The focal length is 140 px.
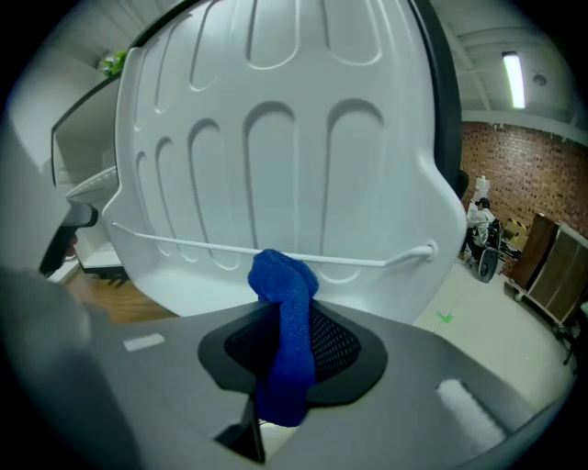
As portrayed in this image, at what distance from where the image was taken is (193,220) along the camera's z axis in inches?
4.77

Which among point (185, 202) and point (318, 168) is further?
point (185, 202)

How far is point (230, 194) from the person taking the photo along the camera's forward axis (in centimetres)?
10.1

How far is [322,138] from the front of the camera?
7.5 centimetres

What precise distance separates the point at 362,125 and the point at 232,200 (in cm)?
10.6

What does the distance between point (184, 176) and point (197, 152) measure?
2.9 centimetres

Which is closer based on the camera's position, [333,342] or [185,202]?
[333,342]

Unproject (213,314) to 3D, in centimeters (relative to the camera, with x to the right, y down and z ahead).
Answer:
(-4.7, 4.6, 6.3)

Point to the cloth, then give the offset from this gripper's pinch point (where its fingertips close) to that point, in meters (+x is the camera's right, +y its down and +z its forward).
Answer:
[285,285], offset (-0.002, -0.013, -0.006)

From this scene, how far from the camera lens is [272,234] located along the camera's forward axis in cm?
11.4

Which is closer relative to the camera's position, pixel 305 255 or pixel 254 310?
pixel 254 310

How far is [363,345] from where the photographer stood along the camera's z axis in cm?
4.5

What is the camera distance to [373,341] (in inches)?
1.82

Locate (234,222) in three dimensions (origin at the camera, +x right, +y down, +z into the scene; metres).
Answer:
(-0.054, -0.008, 0.113)

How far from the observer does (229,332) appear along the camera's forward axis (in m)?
0.051

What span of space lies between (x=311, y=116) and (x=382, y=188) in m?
0.066

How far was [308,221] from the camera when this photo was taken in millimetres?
105
